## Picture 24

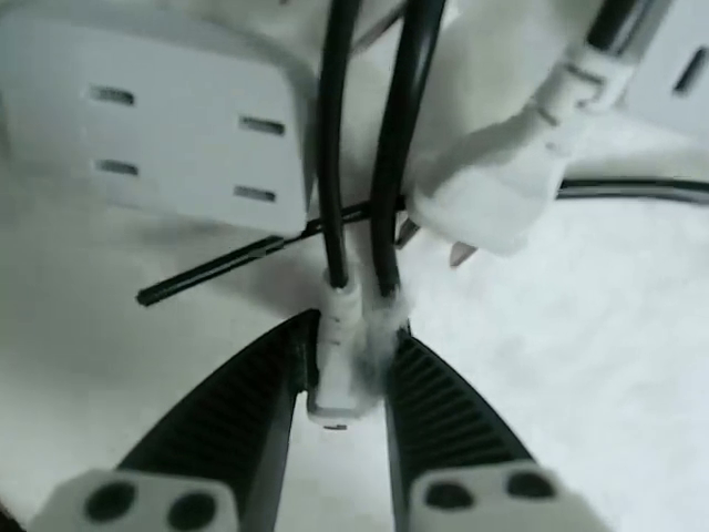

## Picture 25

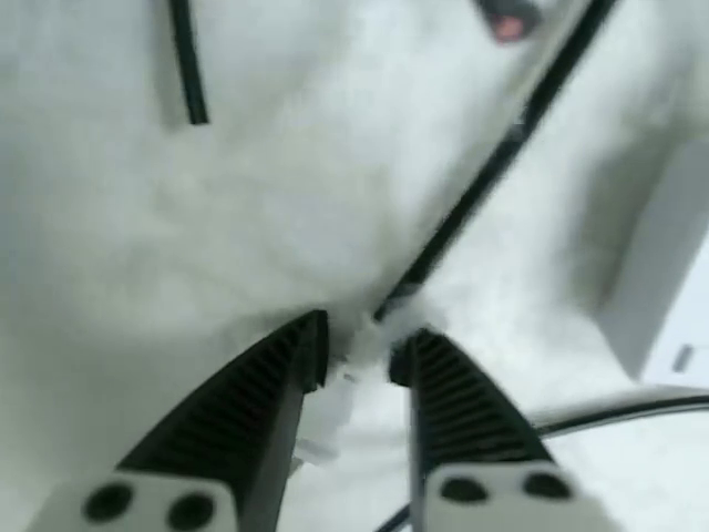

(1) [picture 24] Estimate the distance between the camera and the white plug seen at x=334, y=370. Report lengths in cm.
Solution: I'd say 11.2 cm.
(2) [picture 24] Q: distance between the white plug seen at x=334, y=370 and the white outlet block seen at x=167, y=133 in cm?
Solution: My estimate is 6.2 cm.
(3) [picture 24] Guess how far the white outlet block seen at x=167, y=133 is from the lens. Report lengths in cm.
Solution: About 7.4 cm from the camera.
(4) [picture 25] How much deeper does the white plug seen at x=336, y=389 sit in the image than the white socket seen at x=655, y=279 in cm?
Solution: Something like 2.3 cm.
